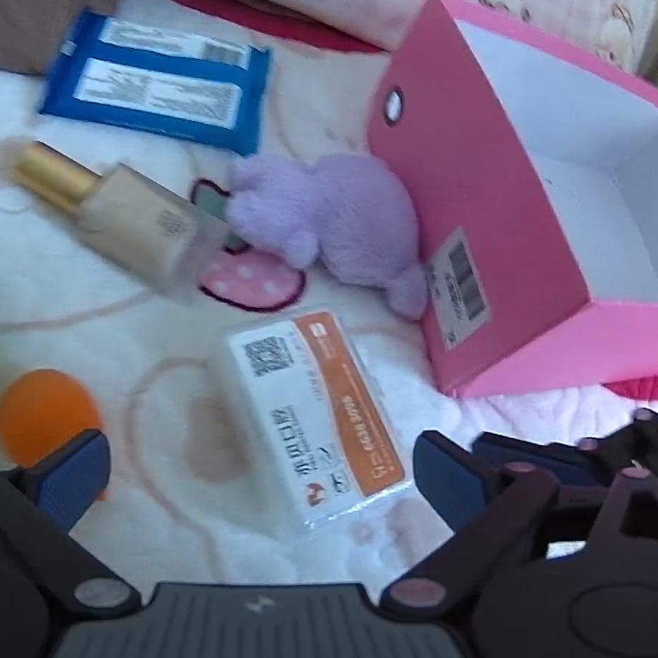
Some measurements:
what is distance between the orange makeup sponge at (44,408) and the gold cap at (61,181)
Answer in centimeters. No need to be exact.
I get 12 centimeters.

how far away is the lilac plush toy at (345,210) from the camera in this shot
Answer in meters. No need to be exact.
The camera is 0.25 meters from the lilac plush toy at (345,210).

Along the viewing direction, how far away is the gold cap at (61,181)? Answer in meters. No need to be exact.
That's 0.24 meters.

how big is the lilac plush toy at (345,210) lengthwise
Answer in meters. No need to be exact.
Roughly 0.10 meters.

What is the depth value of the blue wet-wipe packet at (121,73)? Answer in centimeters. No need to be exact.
I'd estimate 28 centimeters.

